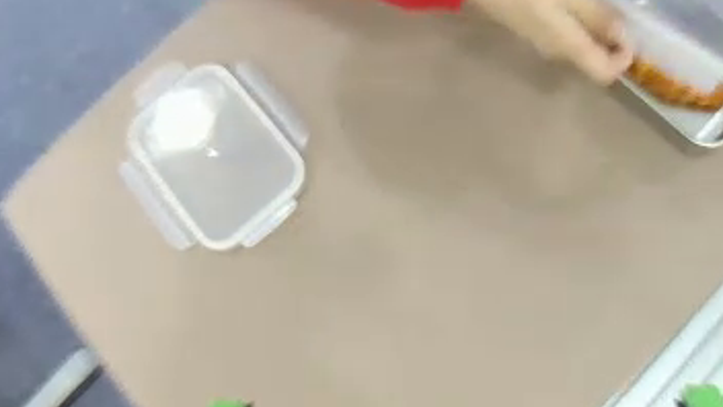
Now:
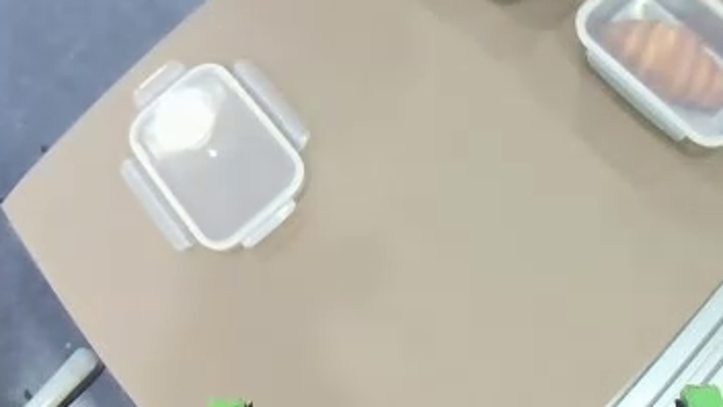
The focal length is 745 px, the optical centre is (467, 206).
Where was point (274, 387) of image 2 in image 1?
[272, 385]
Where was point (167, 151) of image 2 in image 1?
[166, 151]
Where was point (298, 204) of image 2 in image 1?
[299, 204]
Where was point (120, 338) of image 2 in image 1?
[119, 338]
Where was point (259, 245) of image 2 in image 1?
[259, 245]
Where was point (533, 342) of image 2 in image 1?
[532, 341]
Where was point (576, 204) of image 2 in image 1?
[575, 204]
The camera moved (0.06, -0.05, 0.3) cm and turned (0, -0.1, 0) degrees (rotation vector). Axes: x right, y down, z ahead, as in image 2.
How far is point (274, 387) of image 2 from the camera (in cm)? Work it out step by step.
Match in image 1: (272, 385)
Lens distortion: too large to triangulate
Estimated depth ~ 66.8 cm
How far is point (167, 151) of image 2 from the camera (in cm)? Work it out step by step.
Match in image 1: (166, 151)
Lens distortion: too large to triangulate
Estimated depth ~ 73.0 cm
